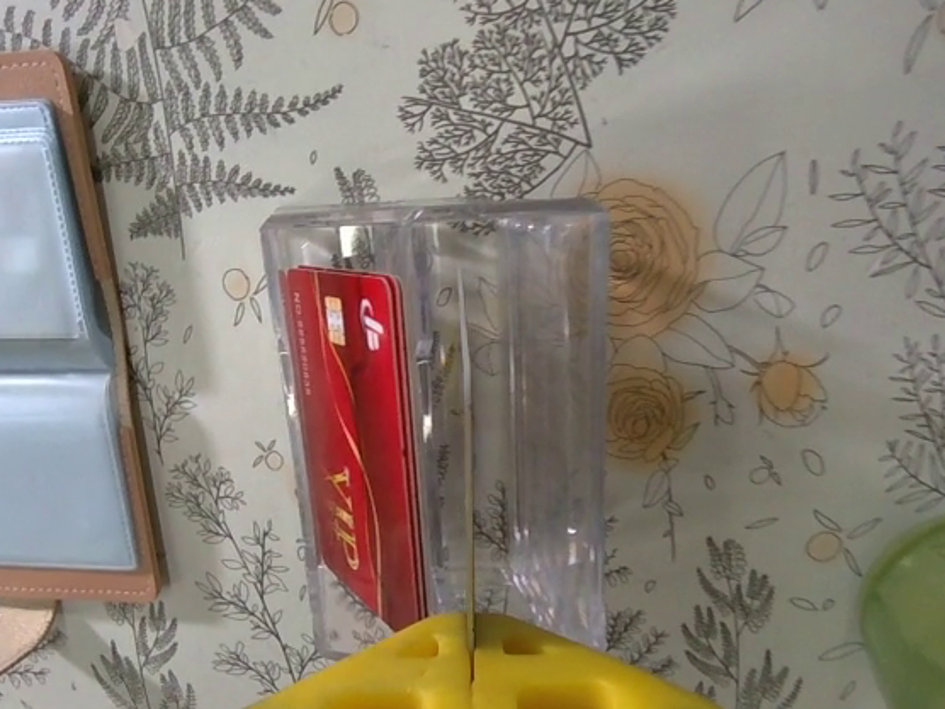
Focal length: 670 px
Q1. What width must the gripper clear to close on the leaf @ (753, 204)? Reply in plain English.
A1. From the image, the width of the leaf @ (753, 204) is estimated at 1.5 centimeters.

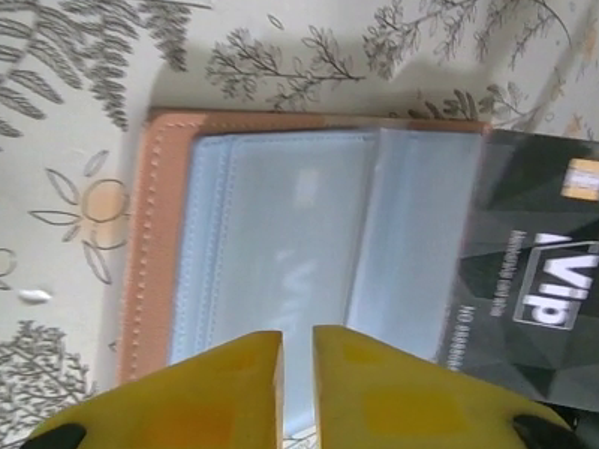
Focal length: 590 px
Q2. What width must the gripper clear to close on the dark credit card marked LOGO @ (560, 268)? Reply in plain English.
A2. From the image, the width of the dark credit card marked LOGO @ (560, 268) is estimated at 1.7 centimeters.

